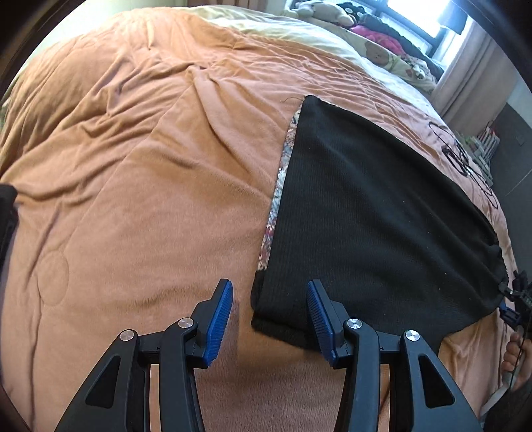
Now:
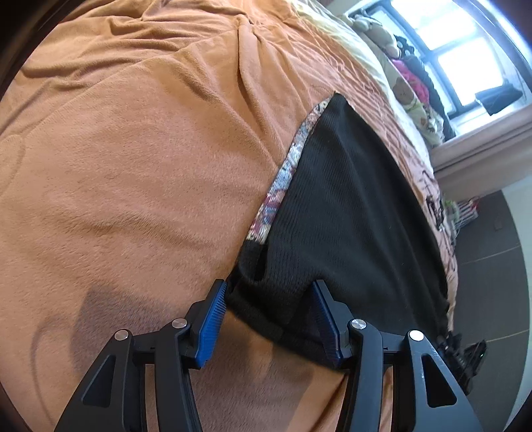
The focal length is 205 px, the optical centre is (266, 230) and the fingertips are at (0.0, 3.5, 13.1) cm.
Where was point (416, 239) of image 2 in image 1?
[439, 199]
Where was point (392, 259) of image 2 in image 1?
[414, 231]
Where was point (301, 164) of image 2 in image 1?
[287, 184]
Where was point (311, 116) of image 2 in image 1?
[289, 133]
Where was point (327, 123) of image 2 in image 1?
[304, 131]
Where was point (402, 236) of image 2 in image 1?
[419, 204]
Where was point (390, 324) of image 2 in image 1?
[430, 297]
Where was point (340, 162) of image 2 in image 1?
[327, 162]
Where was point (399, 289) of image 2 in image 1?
[431, 259]
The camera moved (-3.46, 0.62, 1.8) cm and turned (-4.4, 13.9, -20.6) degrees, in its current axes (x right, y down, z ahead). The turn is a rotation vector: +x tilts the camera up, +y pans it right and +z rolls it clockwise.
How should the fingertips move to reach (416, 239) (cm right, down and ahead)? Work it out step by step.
Match in image 1: (439, 199)
Lens distortion: too large to triangulate
Estimated depth ≈ 23.3 cm
Right of the camera ≈ 21.1 cm
Down from the camera ≈ 1.3 cm
From the fingertips = (right, down, depth) - fingertips = (21.1, 1.3, 23.3) - (0.0, 3.5, 13.1) = (21.1, -2.2, 10.2) cm
Would closing now pinch that exact spot? no
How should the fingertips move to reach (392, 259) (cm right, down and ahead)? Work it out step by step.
Match in image 1: (414, 231)
Lens distortion: too large to triangulate
Estimated depth ≈ 19.4 cm
Right of the camera ≈ 13.9 cm
Down from the camera ≈ 3.2 cm
From the fingertips = (right, down, depth) - fingertips = (13.9, 3.2, 19.4) - (0.0, 3.5, 13.1) = (13.9, -0.3, 6.3) cm
Would closing now pinch that exact spot? no
